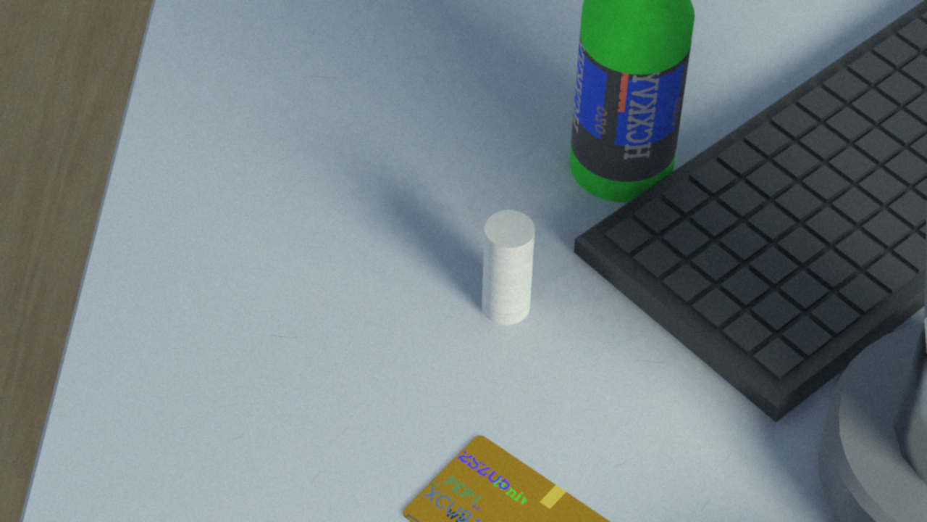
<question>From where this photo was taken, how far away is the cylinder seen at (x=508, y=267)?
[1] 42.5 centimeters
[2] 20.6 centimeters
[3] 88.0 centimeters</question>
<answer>[3] 88.0 centimeters</answer>
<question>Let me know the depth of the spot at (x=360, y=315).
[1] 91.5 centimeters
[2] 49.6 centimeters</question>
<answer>[1] 91.5 centimeters</answer>
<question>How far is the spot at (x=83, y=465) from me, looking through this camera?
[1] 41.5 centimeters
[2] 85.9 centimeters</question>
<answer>[2] 85.9 centimeters</answer>
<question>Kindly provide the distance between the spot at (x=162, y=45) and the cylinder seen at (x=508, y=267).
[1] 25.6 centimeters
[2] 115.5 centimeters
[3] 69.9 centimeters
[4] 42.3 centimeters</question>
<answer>[1] 25.6 centimeters</answer>
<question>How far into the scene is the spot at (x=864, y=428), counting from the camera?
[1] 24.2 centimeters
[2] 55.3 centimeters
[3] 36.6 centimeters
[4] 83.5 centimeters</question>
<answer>[4] 83.5 centimeters</answer>
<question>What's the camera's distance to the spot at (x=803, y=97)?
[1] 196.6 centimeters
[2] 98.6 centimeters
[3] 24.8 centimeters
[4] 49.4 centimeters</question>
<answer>[2] 98.6 centimeters</answer>
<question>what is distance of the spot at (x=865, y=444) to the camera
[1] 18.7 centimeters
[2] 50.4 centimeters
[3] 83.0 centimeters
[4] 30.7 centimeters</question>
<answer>[3] 83.0 centimeters</answer>
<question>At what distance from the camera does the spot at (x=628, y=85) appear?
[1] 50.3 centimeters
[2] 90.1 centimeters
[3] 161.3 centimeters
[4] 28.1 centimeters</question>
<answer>[2] 90.1 centimeters</answer>
